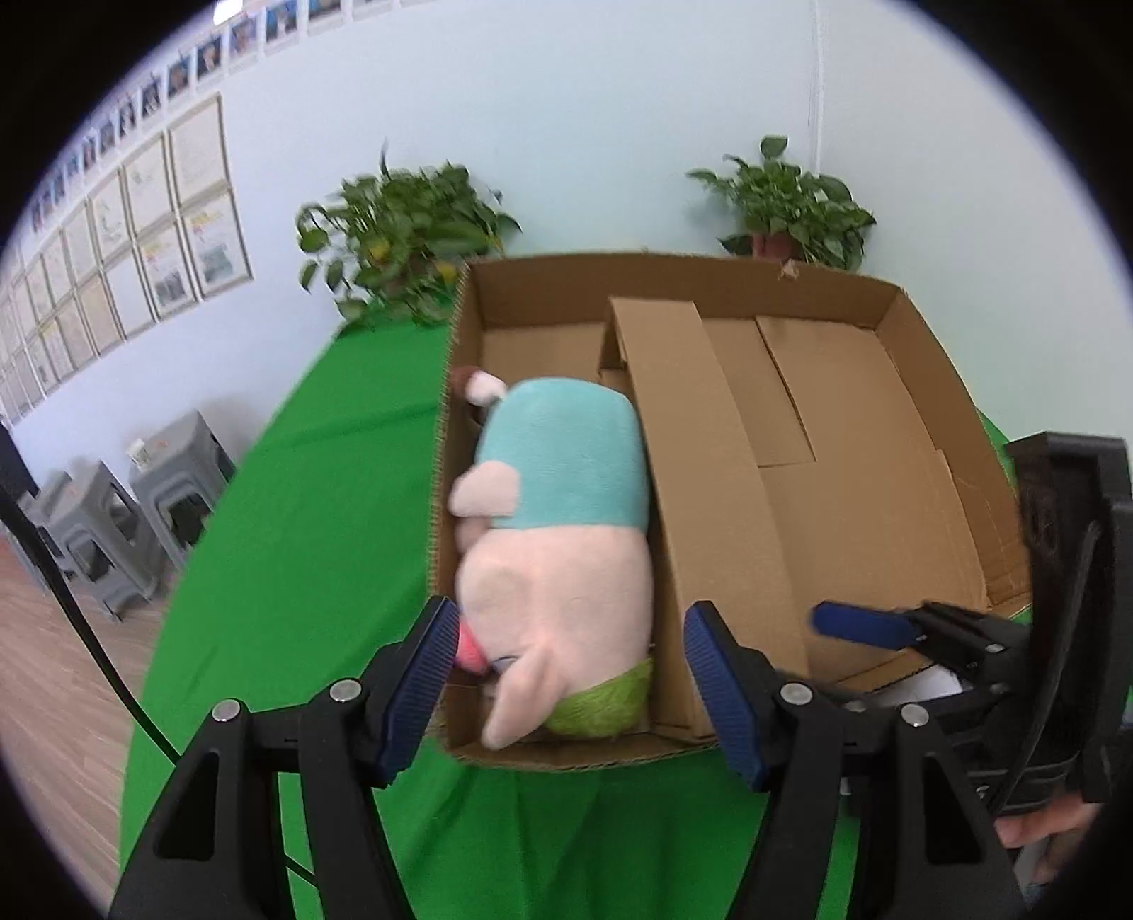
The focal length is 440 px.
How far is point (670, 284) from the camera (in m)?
0.361
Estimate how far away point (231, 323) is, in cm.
106.1
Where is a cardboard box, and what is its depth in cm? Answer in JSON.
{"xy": [823, 458], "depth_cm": 32.4}
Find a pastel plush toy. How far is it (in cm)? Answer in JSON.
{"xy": [552, 502], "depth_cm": 19.4}
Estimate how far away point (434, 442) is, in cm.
45.6
